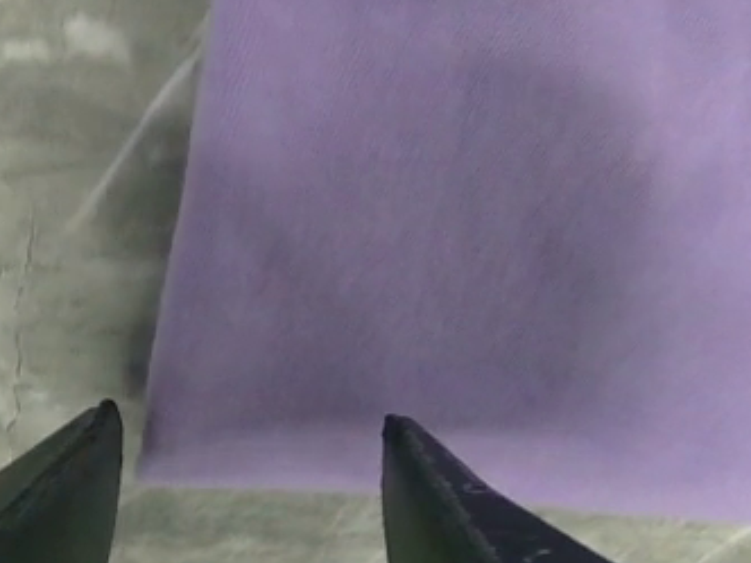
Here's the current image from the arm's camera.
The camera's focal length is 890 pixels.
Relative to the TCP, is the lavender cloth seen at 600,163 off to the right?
yes

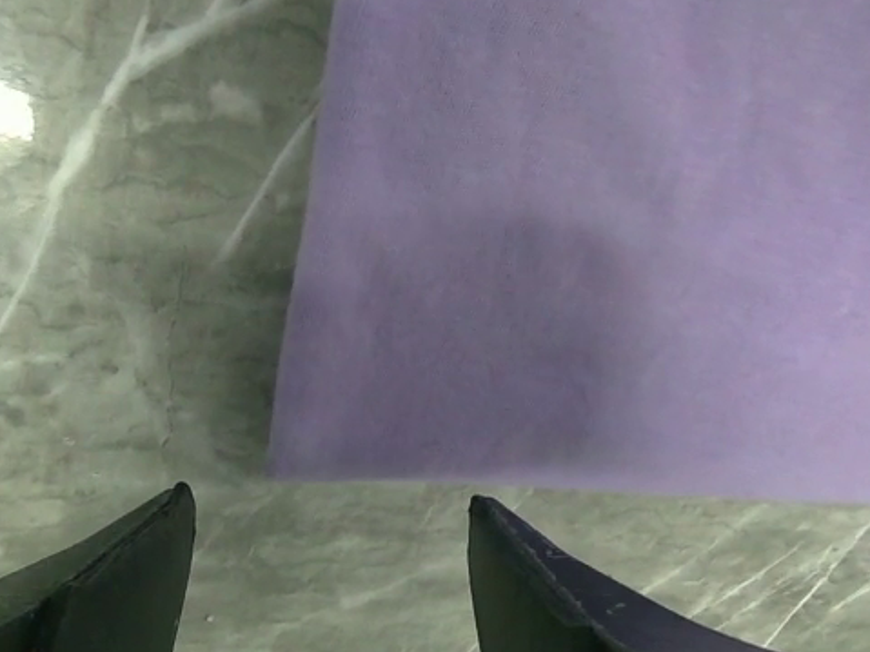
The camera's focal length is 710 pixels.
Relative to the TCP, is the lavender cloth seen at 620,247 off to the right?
yes

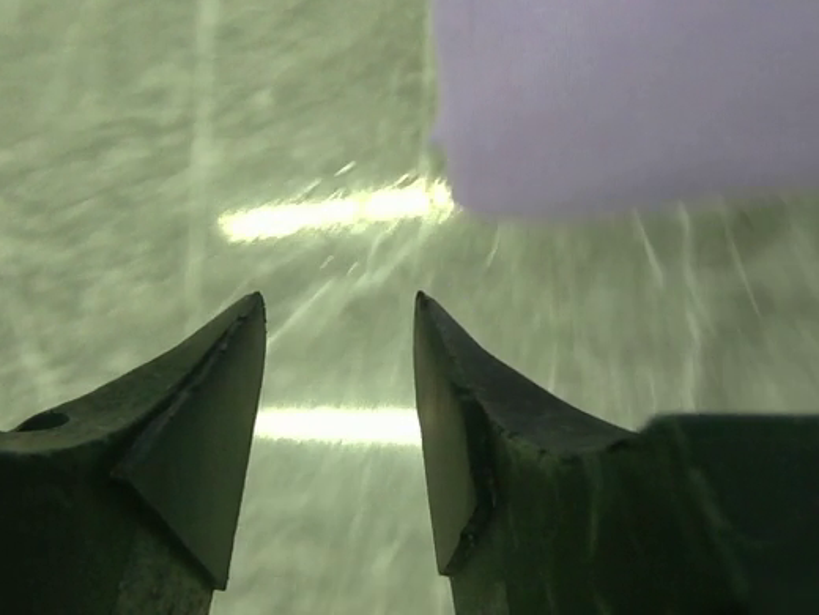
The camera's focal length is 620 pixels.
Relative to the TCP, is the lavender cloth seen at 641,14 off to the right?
yes

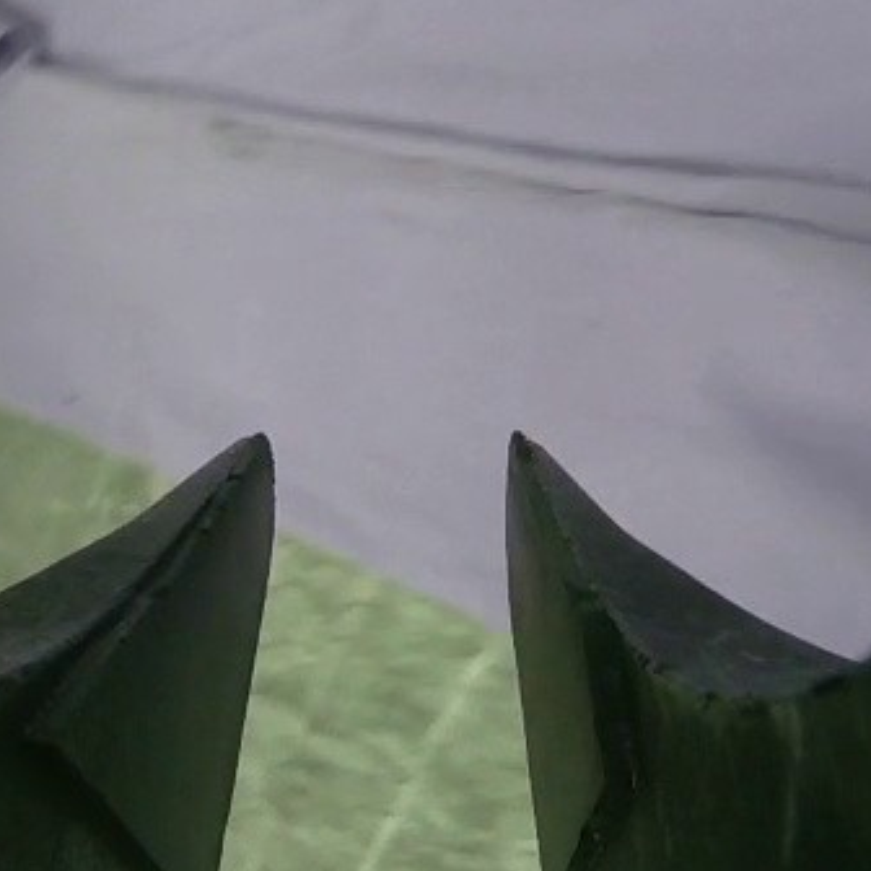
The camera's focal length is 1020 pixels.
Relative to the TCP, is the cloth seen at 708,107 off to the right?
yes

